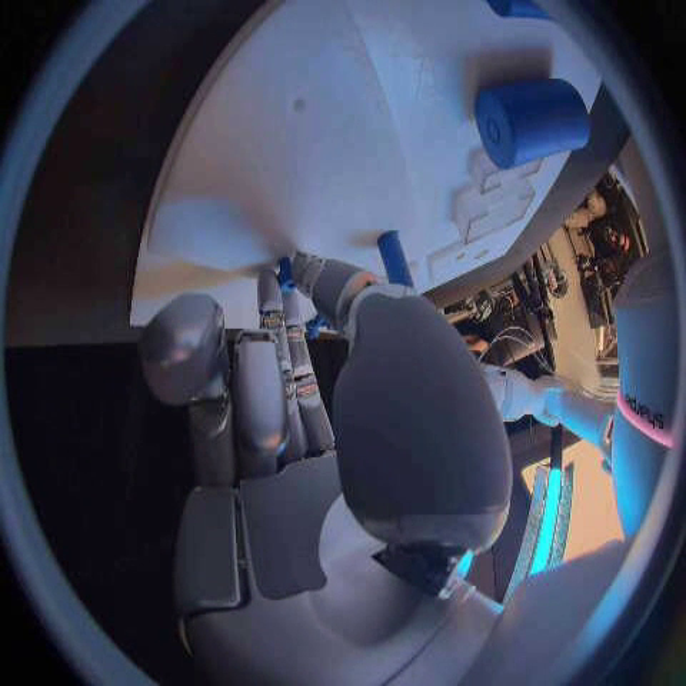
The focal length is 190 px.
### Give me the depth of the spot at (256, 255). Report lengths in cm.
roughly 11.3 cm

### Give me the depth of the spot at (249, 309). Report lengths in cm.
roughly 18.0 cm

### Give me the depth of the spot at (227, 260). Report lengths in cm.
roughly 10.6 cm

### Give me the depth of the spot at (348, 186). Report lengths in cm.
roughly 9.0 cm

